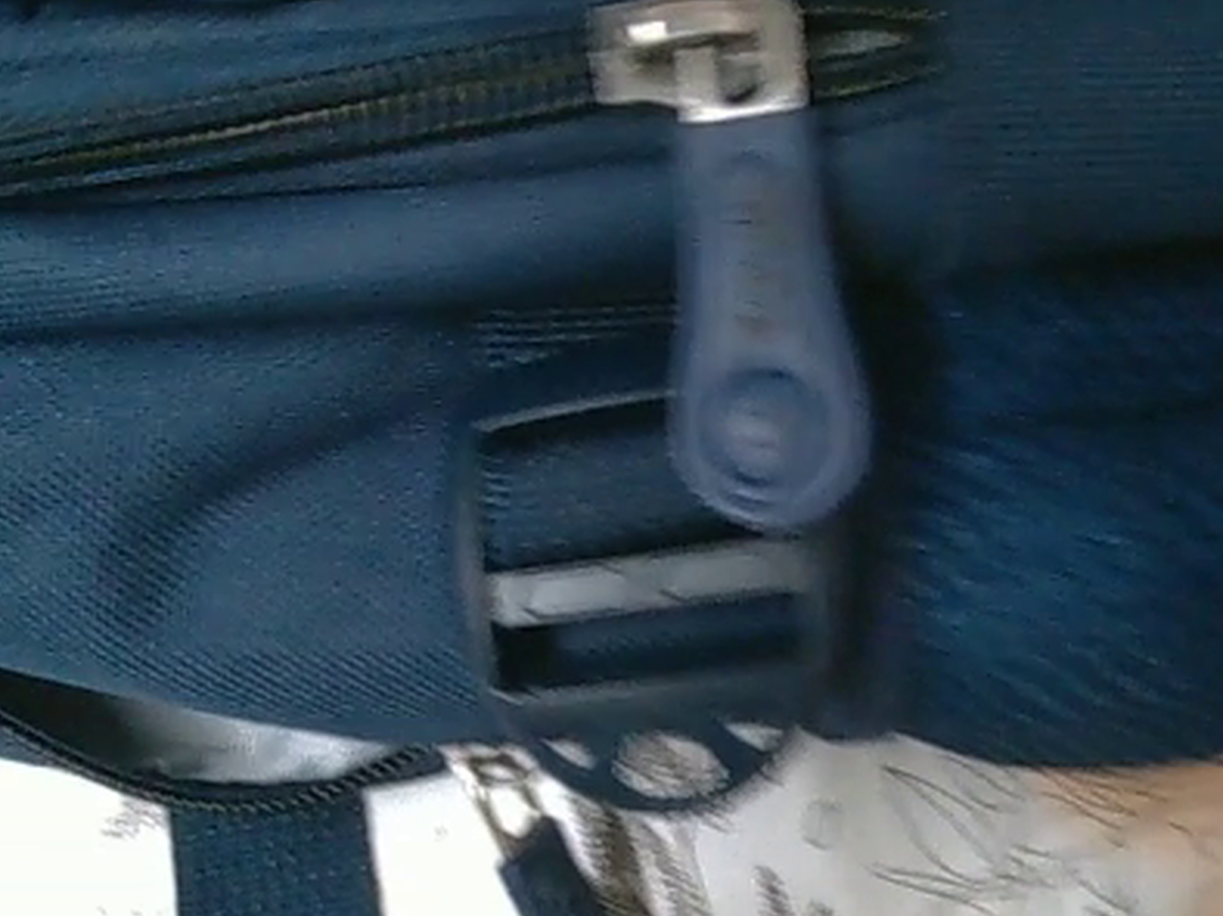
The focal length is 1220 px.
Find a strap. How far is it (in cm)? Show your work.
Position in the image: (277, 886)
Endpoints: (180, 908), (378, 893)
Span in the image = sqrt((378 - 180)^2 + (908 - 893)^2) = 199 px
Physical span ≈ 2.4 cm
Distance from the camera = focal length * physical span / span in the image = 1220 * 2.4 / 199 = 14.7 cm
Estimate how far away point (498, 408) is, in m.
0.101
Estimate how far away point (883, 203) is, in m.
0.094
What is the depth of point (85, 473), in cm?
10.5
